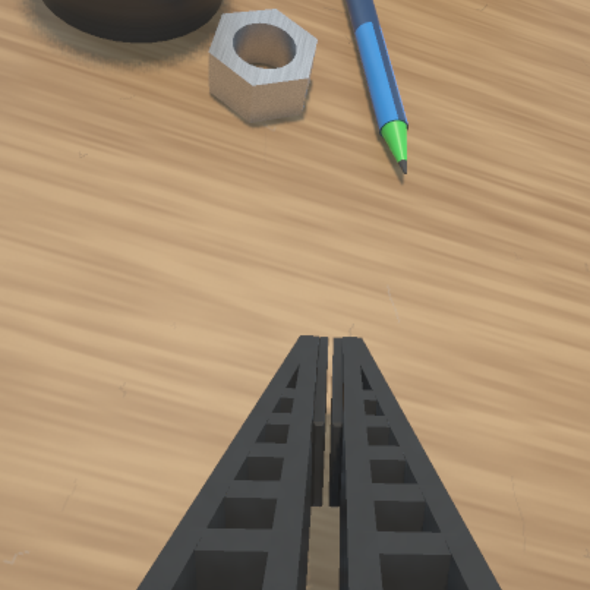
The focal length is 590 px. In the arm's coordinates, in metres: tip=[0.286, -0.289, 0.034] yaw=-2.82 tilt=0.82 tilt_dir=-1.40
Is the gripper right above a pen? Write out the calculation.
Pen: at (375, 59)
Spot straight below the gripper: (310, 407)
Offset right in the picture ≈ 0.016 m
Offset up in the picture ≈ 0.125 m
Picture right, in the arm's axes = (cos(yaw), sin(yaw)) = (cos(-2.82), sin(-2.82)) = (-0.949, -0.316)
Picture up, in the arm's axes = (-sin(yaw), cos(yaw)) = (0.316, -0.949)
Move = offset right × picture right + offset up × picture up = 0.016 × (-0.949, -0.316) + 0.125 × (0.316, -0.949) = (0.024, -0.124) m
New position = tip + move = (0.286, -0.289) + (0.024, -0.124) = (0.310, -0.413) m
Length of the move = √(0.024² + (-0.124)²) = 0.126 m
Lined up (within 0.02 m)? 0.126 ≥ 0.02, so no
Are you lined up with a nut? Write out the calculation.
Nut: at (267, 49)
Spot straight below the gripper: (310, 407)
Offset right in the picture ≈ -0.022 m
Offset up in the picture ≈ 0.124 m
Picture right, in the arm's axes = (cos(yaw), sin(yaw)) = (cos(-2.82), sin(-2.82)) = (-0.949, -0.316)
Picture up, in the arm's axes = (-sin(yaw), cos(yaw)) = (0.316, -0.949)
Move = offset right × picture right + offset up × picture up = -0.022 × (-0.949, -0.316) + 0.124 × (0.316, -0.949) = (0.060, -0.111) m
New position = tip + move = (0.286, -0.289) + (0.060, -0.111) = (0.346, -0.400) m
Length of the move = √(0.060² + (-0.111)²) = 0.126 m
Lined up (within 0.02 m)? 0.126 ≥ 0.02, so no
